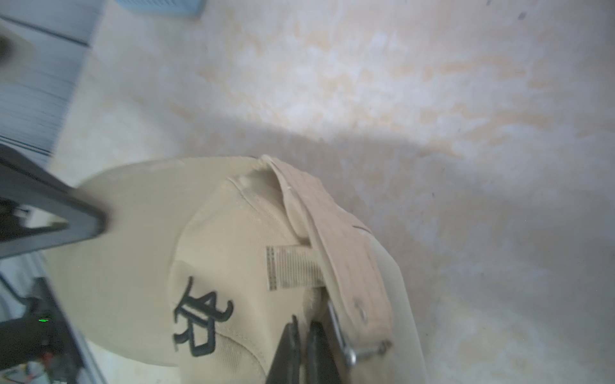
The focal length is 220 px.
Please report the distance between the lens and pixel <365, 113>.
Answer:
Looks like 17.1 cm.
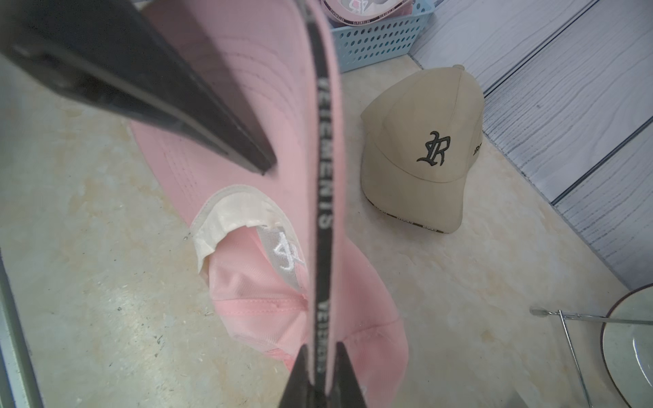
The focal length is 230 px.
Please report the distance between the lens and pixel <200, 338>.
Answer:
Looks like 24.1 cm.
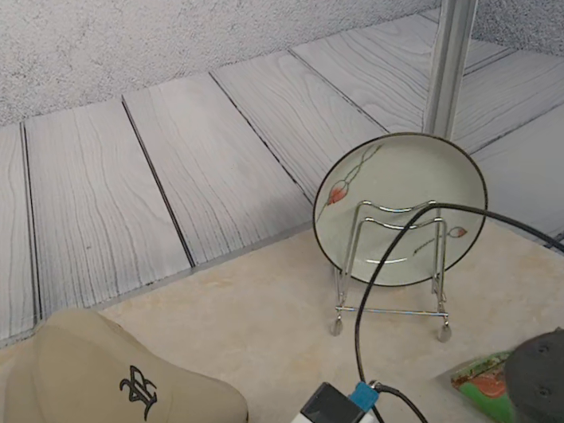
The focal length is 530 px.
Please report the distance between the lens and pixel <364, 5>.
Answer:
Looks like 79.8 cm.
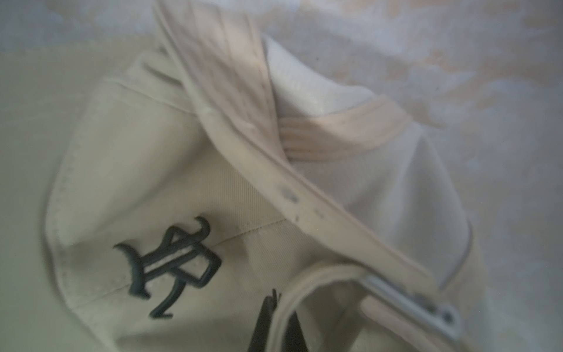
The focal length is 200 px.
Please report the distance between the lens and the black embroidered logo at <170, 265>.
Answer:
Looks like 10.9 cm.
